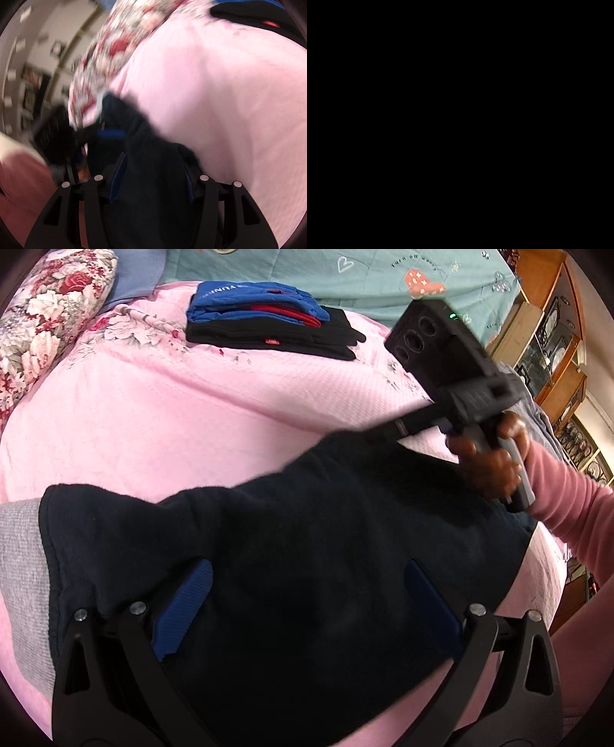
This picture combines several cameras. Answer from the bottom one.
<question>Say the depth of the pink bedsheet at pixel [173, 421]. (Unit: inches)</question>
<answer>6.6</answer>
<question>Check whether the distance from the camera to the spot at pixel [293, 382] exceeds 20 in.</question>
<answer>No.</answer>
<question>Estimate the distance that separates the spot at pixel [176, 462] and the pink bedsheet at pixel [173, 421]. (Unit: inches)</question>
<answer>1.8</answer>
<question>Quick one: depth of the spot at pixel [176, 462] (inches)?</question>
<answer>5.8</answer>
